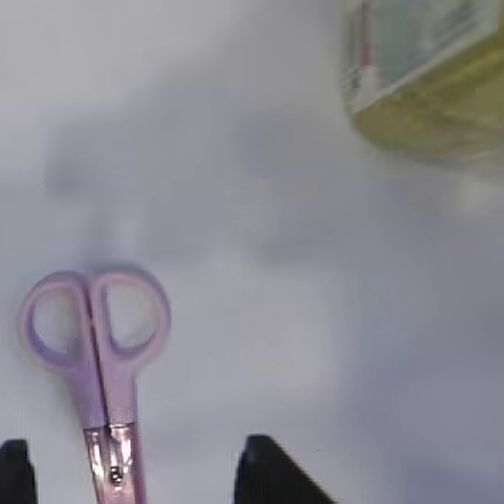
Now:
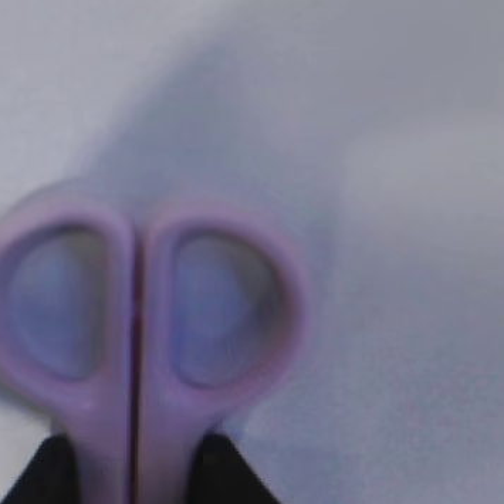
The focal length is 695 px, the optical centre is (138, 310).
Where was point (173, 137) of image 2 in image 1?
[93, 245]
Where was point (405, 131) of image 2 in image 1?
[188, 226]
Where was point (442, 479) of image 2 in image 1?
[249, 381]
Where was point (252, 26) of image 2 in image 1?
[116, 196]
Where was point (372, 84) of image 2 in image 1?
[169, 210]
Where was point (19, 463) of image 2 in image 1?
[48, 413]
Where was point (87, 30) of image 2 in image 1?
[50, 209]
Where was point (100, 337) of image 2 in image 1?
[76, 339]
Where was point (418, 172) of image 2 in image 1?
[197, 242]
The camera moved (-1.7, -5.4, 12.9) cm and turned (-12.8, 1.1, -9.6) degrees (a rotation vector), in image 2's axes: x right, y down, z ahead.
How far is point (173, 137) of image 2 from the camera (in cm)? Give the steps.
Same point in image 1: (93, 245)
Lens distortion: small
Corrected for the turn = (93, 245) rotated by (12.8, -1.1, 9.6) degrees = (103, 75)
Disparity in x = 103 - 173 = -70 px
Pixels from centre = 103 - 138 = -35 px
Depth = (focal length × move right - pixels from centre × move ahead) / disparity = (695 × (-1.7) - (-35) × 12.9) / (-70) = (-1181.5 - (-451.5)) / (-70) = -730 / (-70) = 10.4 cm
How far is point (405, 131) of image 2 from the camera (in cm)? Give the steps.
Same point in image 1: (188, 226)
Lens distortion: small
Corrected for the turn = (188, 226) rotated by (12.8, -1.1, 9.6) degrees = (204, 71)
Disparity in x = 204 - 405 = -201 px
Pixels from centre = 204 - 138 = 66 px
Depth = (focal length × move right - pixels from centre × move ahead) / disparity = (695 × (-1.7) - 66 × 12.9) / (-201) = (-1181.5 - 851.4) / (-201) = -2032.9 / (-201) = 10.1 cm
